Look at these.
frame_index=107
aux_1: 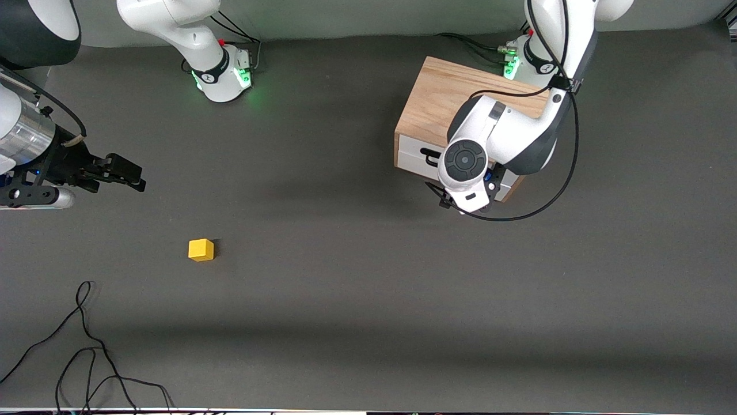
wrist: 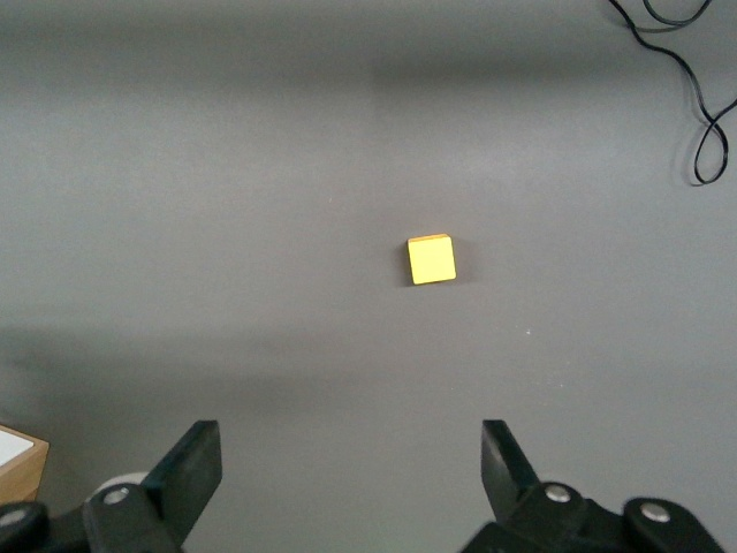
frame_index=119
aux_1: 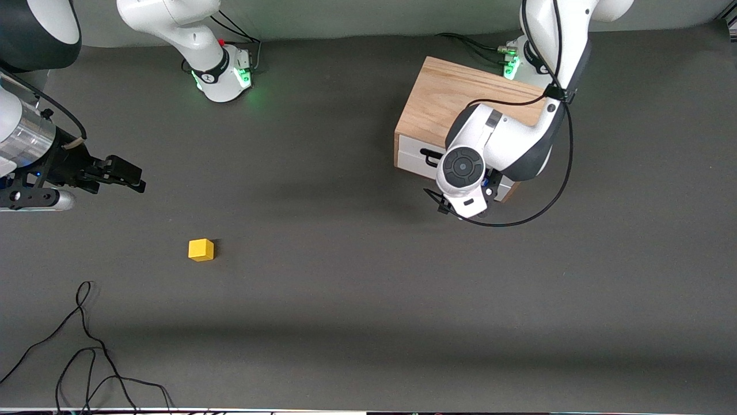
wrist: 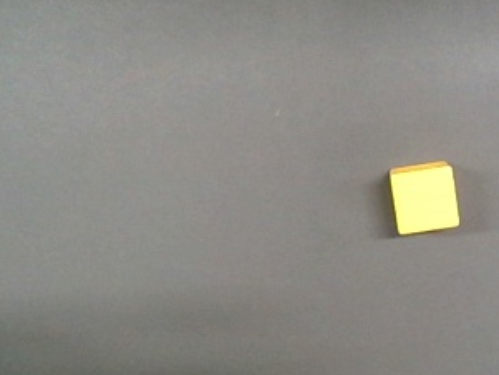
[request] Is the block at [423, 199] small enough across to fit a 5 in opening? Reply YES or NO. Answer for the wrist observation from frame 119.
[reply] YES
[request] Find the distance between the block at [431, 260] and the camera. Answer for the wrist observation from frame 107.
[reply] 20.7 in
